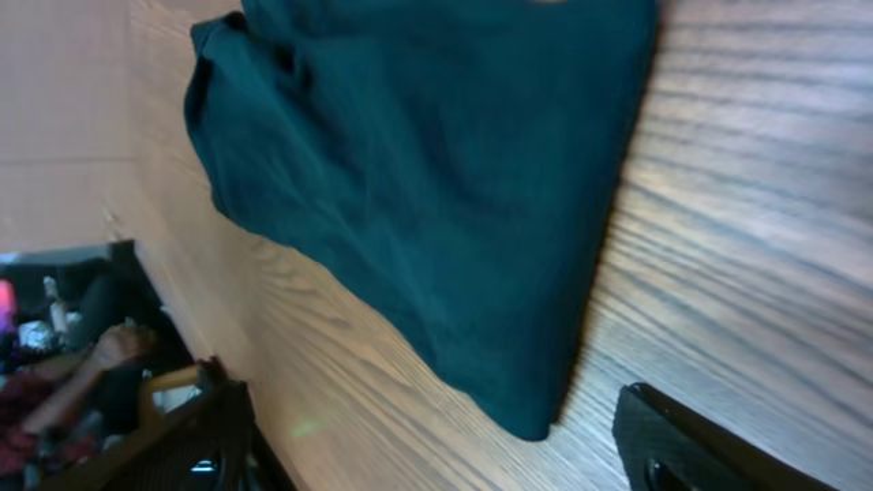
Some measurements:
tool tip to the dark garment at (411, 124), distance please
Close to 12.5 centimetres.
